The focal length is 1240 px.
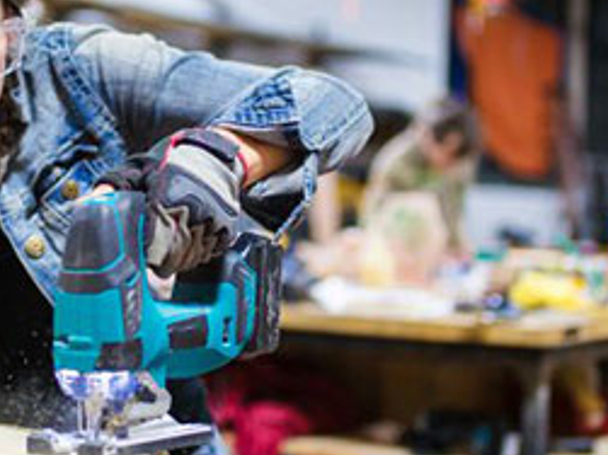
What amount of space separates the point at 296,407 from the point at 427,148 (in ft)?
6.46

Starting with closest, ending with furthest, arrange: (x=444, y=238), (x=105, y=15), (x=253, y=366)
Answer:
1. (x=253, y=366)
2. (x=444, y=238)
3. (x=105, y=15)

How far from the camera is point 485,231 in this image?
37.7 ft

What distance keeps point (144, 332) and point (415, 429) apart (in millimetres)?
2012

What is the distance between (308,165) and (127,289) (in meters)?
0.30

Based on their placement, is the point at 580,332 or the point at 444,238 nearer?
the point at 580,332

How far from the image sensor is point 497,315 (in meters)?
2.86

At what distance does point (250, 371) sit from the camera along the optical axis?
3.30 meters

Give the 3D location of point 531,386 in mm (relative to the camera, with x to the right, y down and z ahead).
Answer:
(489, 341, 2735)

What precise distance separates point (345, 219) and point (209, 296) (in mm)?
7309

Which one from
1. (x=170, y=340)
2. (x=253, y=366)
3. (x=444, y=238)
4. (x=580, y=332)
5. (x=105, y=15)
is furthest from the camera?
(x=105, y=15)

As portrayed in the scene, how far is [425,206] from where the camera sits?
4207 millimetres

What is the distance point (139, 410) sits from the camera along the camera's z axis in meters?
1.20

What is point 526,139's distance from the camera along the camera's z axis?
1208 cm

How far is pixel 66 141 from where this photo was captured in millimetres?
1393

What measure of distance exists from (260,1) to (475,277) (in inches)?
232

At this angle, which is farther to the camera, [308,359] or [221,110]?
[308,359]

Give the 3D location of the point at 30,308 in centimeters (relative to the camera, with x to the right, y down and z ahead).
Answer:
(-31, 9, 139)

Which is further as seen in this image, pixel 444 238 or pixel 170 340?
pixel 444 238

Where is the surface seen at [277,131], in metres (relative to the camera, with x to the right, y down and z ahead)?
(-0.03, -0.10, 1.31)

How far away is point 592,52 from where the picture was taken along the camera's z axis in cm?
1346

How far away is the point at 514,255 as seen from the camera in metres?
3.79

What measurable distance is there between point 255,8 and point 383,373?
5841mm
